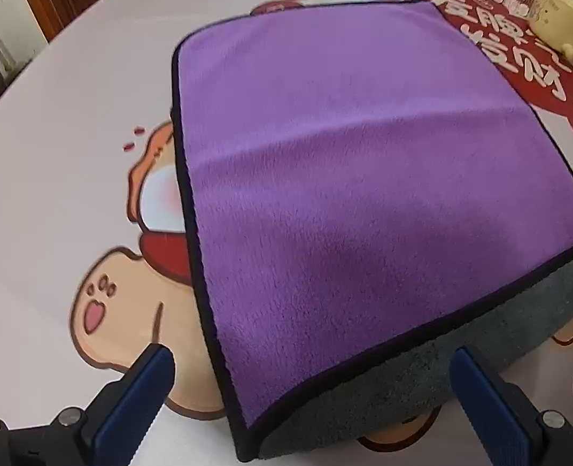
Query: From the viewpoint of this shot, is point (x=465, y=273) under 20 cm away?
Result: yes
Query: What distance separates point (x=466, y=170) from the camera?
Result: 18.9 cm
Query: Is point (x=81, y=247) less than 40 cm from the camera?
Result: yes
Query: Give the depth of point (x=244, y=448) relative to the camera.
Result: 11.9 cm
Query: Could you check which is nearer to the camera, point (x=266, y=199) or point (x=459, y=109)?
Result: point (x=266, y=199)
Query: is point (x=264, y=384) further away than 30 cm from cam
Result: no
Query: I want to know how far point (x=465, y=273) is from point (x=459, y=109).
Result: 13.3 cm
